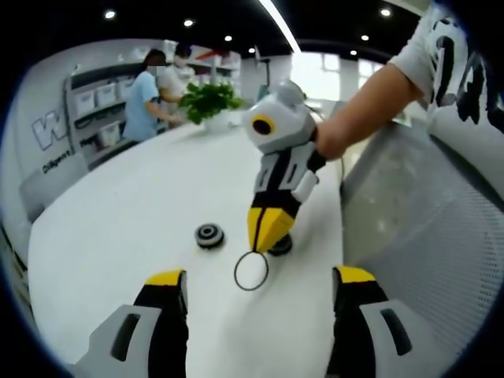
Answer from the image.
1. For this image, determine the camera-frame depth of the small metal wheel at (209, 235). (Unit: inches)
8.8in
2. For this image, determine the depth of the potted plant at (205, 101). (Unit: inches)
28.6in
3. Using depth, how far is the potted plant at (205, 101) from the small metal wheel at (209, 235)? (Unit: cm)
74.9cm
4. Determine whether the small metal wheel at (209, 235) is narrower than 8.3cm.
yes
